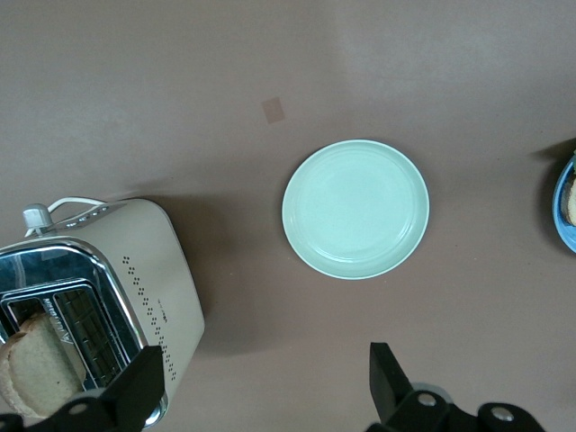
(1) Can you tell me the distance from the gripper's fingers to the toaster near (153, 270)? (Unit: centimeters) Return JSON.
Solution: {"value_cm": 30}
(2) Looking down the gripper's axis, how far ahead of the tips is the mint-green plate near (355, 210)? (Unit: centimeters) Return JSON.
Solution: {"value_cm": 33}
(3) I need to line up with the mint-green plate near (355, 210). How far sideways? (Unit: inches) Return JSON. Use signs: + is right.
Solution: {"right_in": 4}
